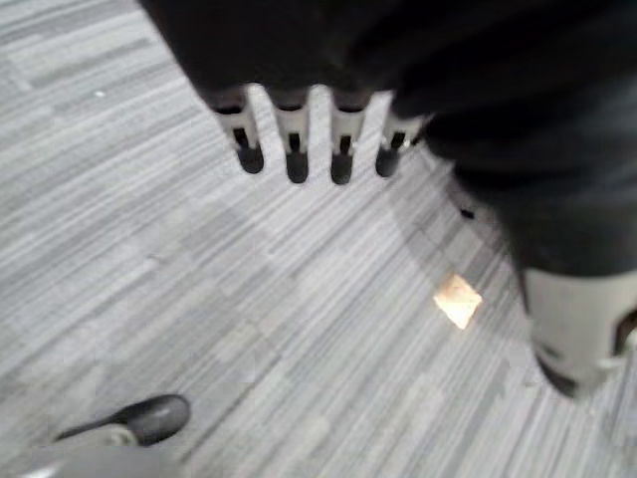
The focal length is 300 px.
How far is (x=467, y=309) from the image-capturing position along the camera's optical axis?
2.202 ft

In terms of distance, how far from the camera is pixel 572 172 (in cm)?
7.3

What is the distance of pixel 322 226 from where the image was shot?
23.93 inches

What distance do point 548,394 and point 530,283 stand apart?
32.02 inches

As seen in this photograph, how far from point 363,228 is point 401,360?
0.275 m

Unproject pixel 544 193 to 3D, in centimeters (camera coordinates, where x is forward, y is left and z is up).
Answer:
(8.0, -5.8, 1.4)

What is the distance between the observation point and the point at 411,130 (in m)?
0.130

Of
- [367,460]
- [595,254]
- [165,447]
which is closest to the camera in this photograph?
[595,254]

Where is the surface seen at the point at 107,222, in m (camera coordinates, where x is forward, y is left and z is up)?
(0.471, 0.341, 0.039)

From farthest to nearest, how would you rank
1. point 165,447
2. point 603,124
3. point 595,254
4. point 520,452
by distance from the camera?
point 520,452, point 165,447, point 595,254, point 603,124

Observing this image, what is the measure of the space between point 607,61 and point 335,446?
584mm

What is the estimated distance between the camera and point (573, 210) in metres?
0.079

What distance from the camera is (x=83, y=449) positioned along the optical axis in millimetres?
282

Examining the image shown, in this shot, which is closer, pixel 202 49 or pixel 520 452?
pixel 202 49

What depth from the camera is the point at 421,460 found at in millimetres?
551

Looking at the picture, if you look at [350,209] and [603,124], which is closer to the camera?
[603,124]

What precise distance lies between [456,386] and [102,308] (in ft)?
2.120

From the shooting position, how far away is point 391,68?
0.064 m

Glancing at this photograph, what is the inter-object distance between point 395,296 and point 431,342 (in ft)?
0.391

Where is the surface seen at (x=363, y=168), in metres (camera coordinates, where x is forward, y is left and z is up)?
(0.682, -0.084, 0.179)

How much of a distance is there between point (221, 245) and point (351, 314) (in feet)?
0.889

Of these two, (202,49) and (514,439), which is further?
(514,439)

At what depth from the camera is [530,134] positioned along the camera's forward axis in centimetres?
6.2
